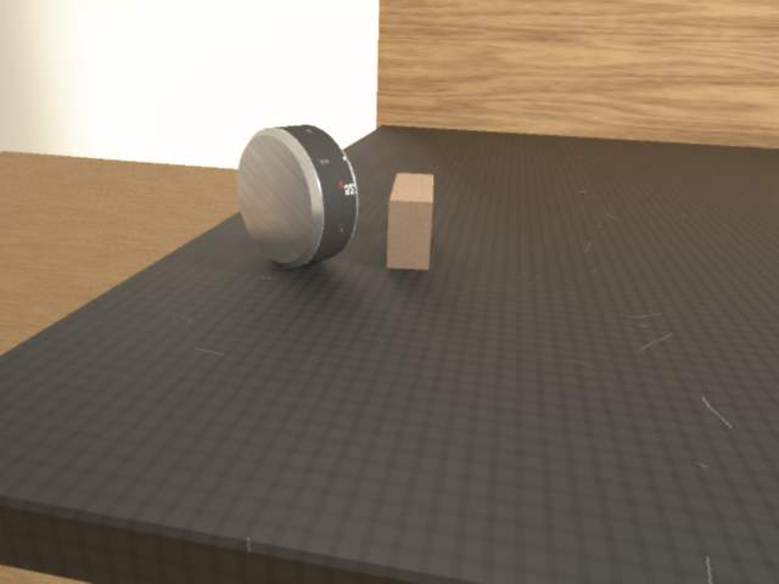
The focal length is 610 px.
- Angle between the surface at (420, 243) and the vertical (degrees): 0 deg
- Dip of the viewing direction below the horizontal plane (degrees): 23 deg
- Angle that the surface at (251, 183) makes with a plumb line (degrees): 0 deg
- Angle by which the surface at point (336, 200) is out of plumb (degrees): 9 deg
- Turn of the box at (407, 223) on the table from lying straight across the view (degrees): 86 deg
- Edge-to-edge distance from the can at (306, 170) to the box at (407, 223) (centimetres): 2 cm
